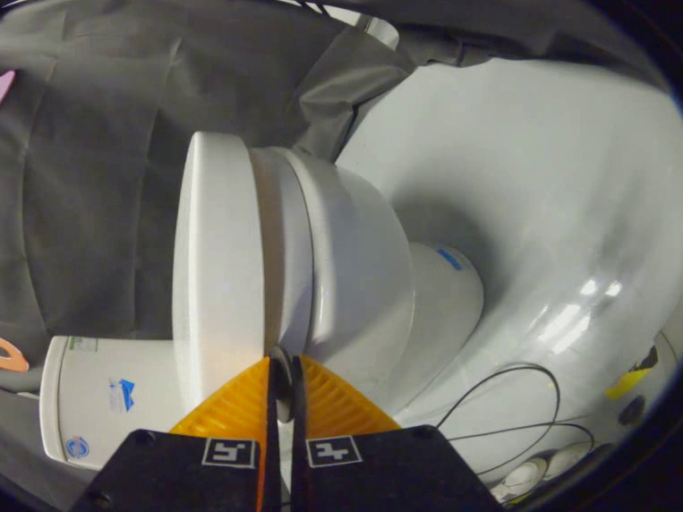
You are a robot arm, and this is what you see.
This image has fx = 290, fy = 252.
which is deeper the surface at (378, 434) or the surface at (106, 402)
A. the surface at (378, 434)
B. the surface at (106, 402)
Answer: B
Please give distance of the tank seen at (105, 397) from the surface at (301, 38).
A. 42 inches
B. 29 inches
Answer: A
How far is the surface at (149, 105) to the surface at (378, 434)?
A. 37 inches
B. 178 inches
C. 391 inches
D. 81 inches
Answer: A
